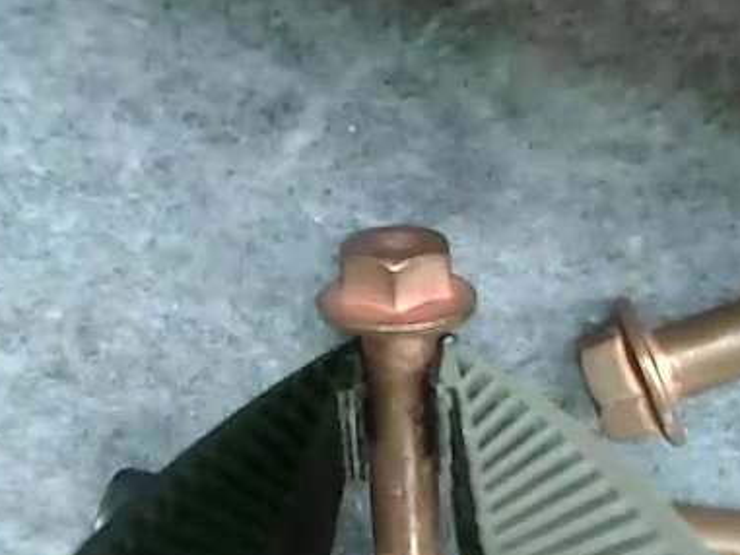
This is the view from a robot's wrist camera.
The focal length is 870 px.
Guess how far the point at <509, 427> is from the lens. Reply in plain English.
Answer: Its depth is about 10.2 cm.
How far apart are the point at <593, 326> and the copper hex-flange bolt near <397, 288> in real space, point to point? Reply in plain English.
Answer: 3.3 cm
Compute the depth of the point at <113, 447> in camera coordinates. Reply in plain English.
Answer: Its depth is about 14.3 cm.
